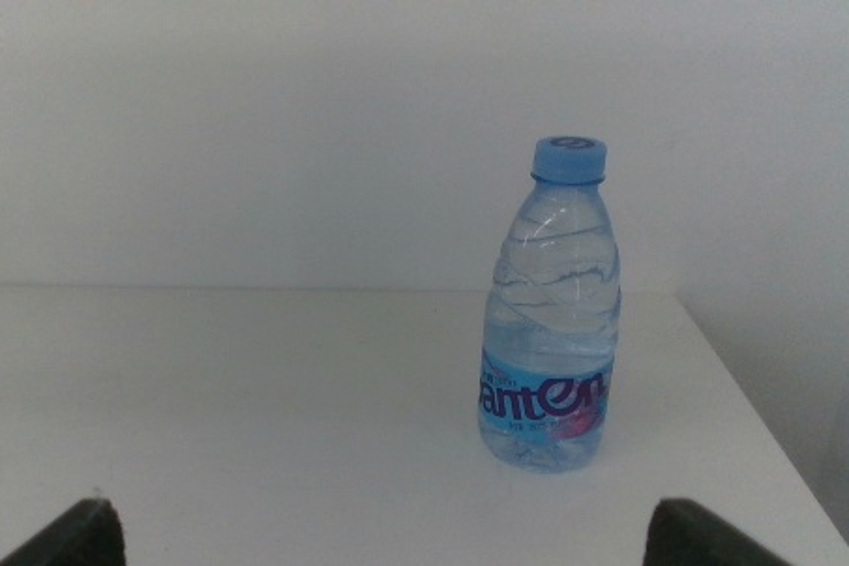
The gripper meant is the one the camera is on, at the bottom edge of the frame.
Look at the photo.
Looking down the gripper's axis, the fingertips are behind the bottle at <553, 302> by 28.5 cm.
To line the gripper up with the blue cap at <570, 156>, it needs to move 9.5 cm right.
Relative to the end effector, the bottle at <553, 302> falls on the right.
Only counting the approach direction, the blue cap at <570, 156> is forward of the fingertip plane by 28.3 cm.
